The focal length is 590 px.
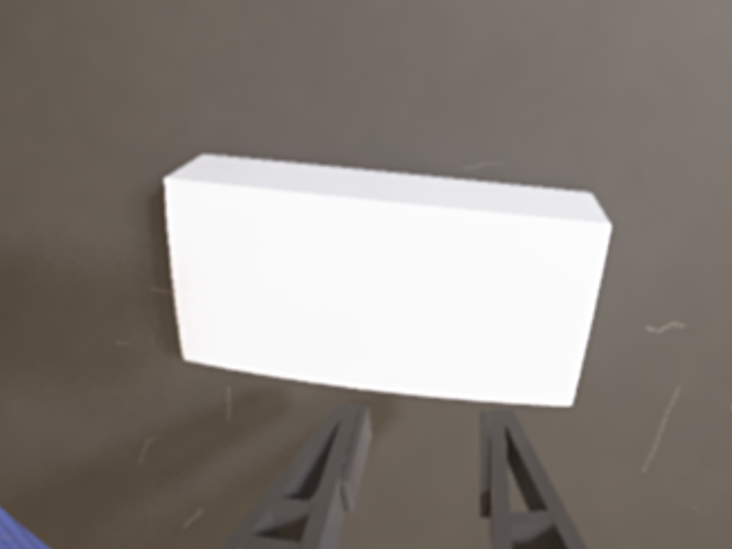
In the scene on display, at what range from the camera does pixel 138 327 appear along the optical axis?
0.551 feet

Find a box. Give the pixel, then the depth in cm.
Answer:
(384, 277), 12.2 cm

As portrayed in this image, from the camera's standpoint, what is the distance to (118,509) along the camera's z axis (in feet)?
0.699

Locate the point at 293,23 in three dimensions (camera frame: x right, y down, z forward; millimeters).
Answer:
(-18, -55, 123)

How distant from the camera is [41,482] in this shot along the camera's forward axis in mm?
218

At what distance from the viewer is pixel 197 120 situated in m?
0.137

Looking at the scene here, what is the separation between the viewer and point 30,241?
6.42 inches

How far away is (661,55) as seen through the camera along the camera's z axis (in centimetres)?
11.1

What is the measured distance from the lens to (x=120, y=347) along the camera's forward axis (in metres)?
0.173

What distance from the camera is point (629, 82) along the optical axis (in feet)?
0.378
